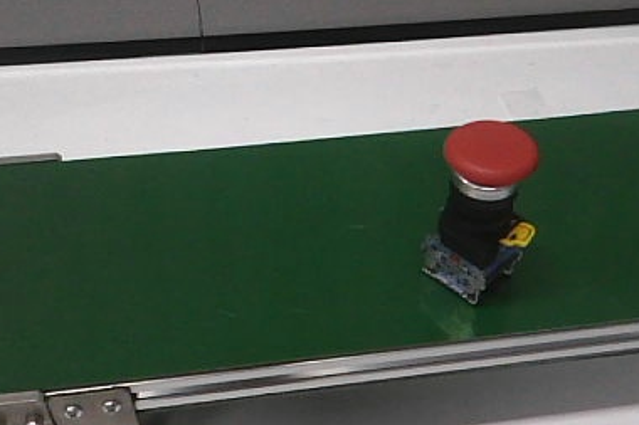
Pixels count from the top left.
Estimate how far the green conveyor belt at (x=78, y=272) lies from the red button at (x=490, y=153) in the physical scene. Report lengths in inches. -> Roughly 7.7 inches.
Estimate the red button's real width, not how big it looks in the image. Report lengths in inches. -> Roughly 1.5 inches.
